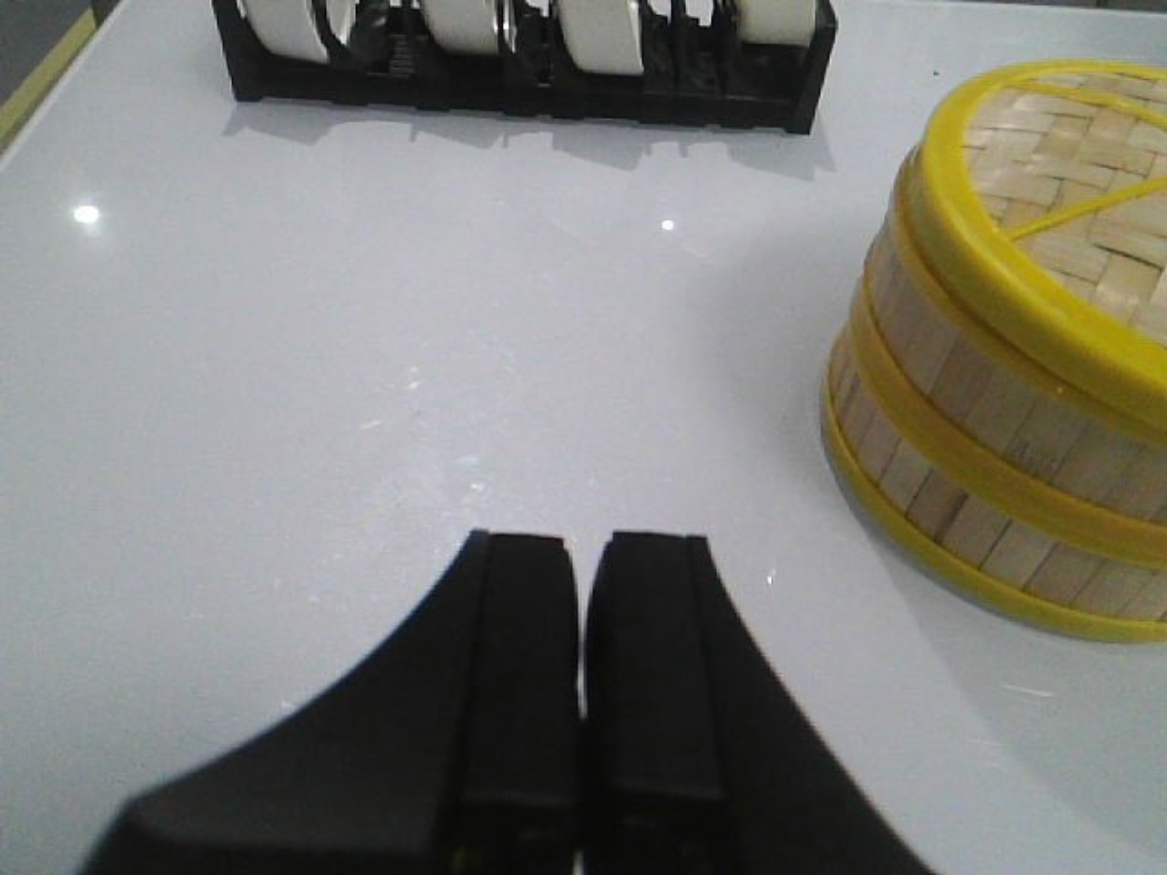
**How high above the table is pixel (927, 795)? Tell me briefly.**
Its height is 0.0 cm.

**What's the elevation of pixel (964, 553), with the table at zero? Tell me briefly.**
It's 2.2 cm up.

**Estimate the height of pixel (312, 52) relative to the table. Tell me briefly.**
Its height is 3.4 cm.

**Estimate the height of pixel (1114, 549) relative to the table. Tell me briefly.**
Its height is 6.2 cm.

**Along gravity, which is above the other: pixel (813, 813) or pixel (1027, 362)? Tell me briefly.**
Pixel (813, 813) is higher.

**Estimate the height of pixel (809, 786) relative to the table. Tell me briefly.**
It's 25.9 cm up.

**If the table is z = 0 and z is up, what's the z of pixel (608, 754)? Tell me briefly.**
It's 25.6 cm up.

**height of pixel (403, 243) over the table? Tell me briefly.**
It's 0.0 cm up.

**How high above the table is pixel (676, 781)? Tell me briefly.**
Its height is 25.8 cm.

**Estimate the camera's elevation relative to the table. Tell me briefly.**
The camera is at 33.2 cm.

